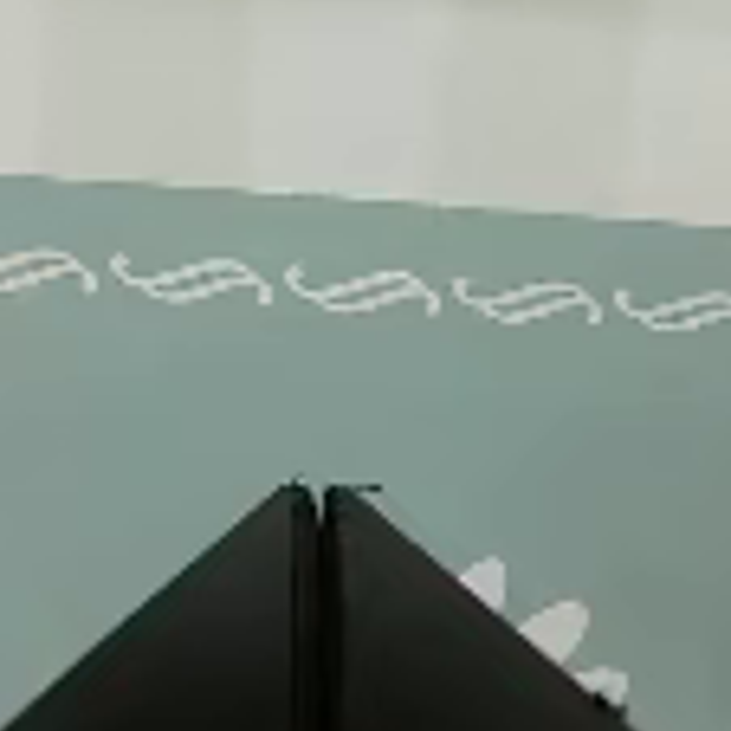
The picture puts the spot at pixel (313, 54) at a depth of thirty-one centimetres.
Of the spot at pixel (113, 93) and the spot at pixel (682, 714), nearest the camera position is the spot at pixel (113, 93).
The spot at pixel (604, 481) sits thirty-four centimetres from the camera.
